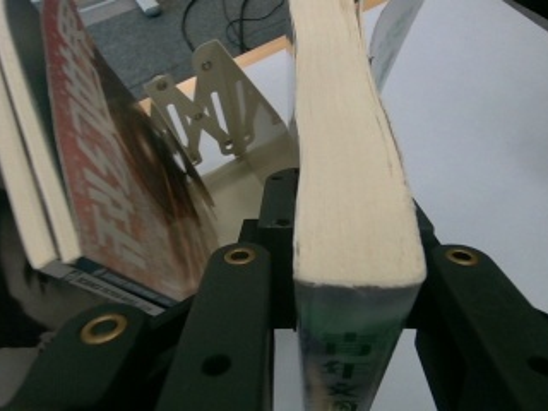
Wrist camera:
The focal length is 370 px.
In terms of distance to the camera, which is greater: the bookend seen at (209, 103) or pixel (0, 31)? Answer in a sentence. The more distant is the bookend seen at (209, 103).
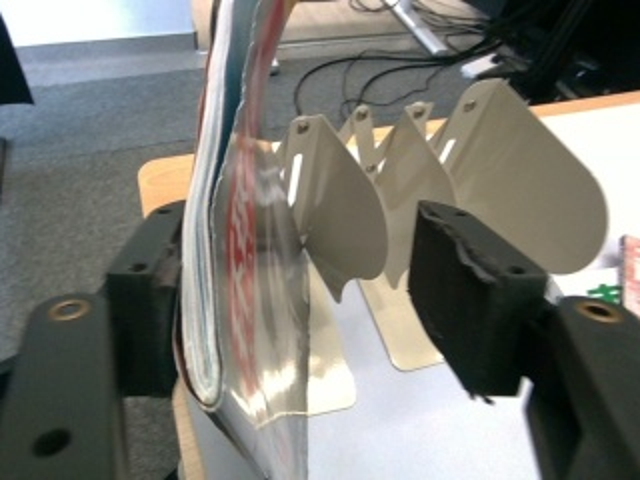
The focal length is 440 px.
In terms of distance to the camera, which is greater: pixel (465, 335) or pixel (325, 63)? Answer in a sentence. The more distant is pixel (325, 63).
